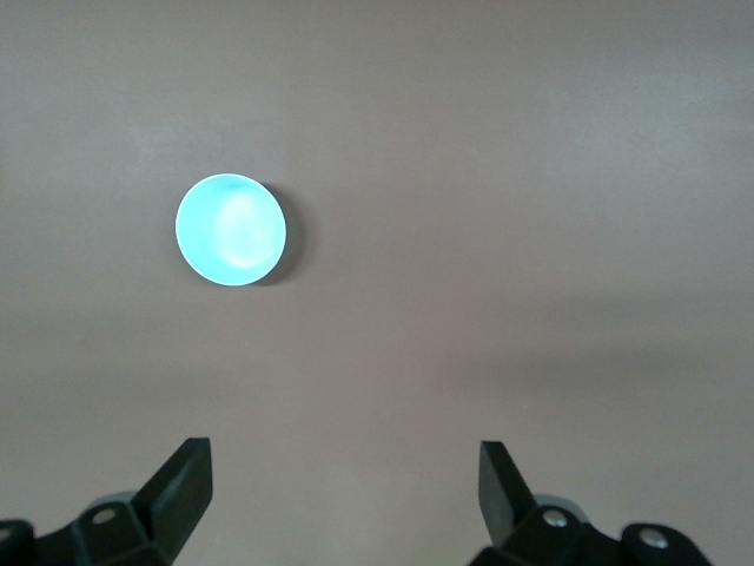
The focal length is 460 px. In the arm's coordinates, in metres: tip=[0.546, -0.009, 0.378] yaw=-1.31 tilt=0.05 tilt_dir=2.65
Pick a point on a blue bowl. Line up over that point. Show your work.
Blue bowl: at (229, 218)
Spot straight below the gripper: (378, 287)
Offset right in the image: about -0.171 m
Offset up in the image: about 0.082 m
Image right, in the arm's axes = (cos(yaw), sin(yaw)) = (cos(-1.31), sin(-1.31)) = (0.258, -0.966)
Image up, in the arm's axes = (-sin(yaw), cos(yaw)) = (0.966, 0.258)
Move = offset right * image right + offset up * image up = -0.171 * (0.258, -0.966) + 0.082 * (0.966, 0.258) = (0.035, 0.186) m
Target = tip + move = (0.546, -0.009) + (0.035, 0.186) = (0.581, 0.177) m
Length of the move = sqrt(0.035^2 + 0.186^2) = 0.189 m
Lined up before the move (within 0.02 m)? 0.189 >= 0.02, so no
